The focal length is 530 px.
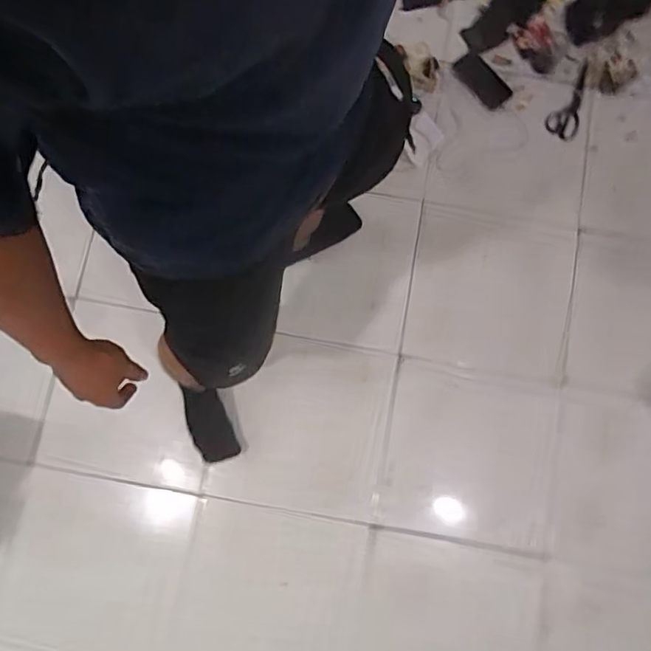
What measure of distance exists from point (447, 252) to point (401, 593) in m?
0.82

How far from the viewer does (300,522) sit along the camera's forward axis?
1216 millimetres

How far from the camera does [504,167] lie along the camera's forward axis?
135.5cm

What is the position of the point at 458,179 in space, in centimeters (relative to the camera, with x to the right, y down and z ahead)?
(33.8, -37.0, 134.5)

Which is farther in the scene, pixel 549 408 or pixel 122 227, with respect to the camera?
pixel 549 408

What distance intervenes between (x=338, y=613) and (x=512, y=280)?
882mm

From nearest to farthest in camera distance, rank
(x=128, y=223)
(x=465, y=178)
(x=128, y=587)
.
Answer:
(x=128, y=223)
(x=128, y=587)
(x=465, y=178)

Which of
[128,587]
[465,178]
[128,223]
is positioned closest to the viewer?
[128,223]

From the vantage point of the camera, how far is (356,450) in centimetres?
125.2

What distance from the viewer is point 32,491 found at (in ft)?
3.96

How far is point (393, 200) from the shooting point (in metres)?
1.33

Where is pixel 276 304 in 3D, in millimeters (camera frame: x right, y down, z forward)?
(-73, -31, 791)

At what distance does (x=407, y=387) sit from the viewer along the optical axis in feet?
4.18

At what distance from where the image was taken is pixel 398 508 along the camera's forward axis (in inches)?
47.88

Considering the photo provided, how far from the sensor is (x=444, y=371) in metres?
1.29

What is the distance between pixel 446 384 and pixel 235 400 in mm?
511

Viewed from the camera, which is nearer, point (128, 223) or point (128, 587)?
point (128, 223)

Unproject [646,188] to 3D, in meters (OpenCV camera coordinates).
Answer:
(0.803, -0.343, 1.327)

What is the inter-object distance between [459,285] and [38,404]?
105.8cm

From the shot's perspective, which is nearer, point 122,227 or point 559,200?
point 122,227

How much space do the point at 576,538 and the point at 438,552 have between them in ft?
1.03

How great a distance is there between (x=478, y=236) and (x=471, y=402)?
41.7 cm

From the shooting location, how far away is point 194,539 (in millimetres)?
1212
